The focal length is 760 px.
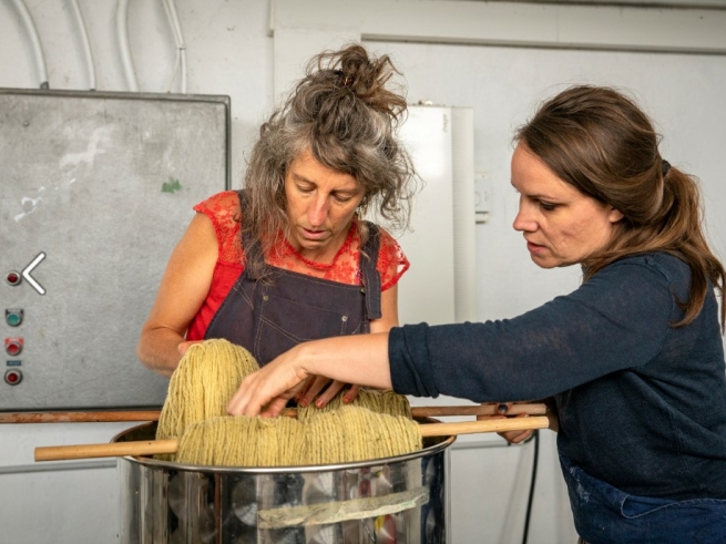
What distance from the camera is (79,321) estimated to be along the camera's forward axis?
215cm

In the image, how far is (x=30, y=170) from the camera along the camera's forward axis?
83.1 inches

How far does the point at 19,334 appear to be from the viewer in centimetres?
212

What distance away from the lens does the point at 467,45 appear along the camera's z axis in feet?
8.22

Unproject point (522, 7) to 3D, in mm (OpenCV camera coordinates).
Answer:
(526, -874, 2491)

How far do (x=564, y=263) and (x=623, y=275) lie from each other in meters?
0.17

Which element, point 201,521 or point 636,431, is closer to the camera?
point 201,521

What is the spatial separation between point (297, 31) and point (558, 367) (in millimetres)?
1689

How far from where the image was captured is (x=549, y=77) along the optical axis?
2.57 metres

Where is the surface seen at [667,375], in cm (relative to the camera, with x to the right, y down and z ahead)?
(41, 14, 102)

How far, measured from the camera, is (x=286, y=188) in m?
1.43

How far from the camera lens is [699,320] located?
1.03 metres

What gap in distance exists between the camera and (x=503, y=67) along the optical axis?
2.54 m

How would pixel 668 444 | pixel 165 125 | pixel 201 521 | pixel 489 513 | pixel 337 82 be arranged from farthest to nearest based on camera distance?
1. pixel 489 513
2. pixel 165 125
3. pixel 337 82
4. pixel 668 444
5. pixel 201 521

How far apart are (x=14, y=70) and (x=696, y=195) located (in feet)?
6.31

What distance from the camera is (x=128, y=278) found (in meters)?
2.17

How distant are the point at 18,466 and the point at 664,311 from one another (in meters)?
1.97

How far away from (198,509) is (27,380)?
1.48 metres

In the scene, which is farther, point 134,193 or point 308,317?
point 134,193

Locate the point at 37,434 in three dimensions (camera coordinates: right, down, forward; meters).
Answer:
(-0.97, 0.48, 2.27)

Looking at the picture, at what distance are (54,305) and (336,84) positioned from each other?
1.17 meters

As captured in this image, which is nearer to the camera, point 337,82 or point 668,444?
point 668,444

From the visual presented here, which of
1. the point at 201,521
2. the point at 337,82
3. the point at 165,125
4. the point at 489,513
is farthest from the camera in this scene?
the point at 489,513
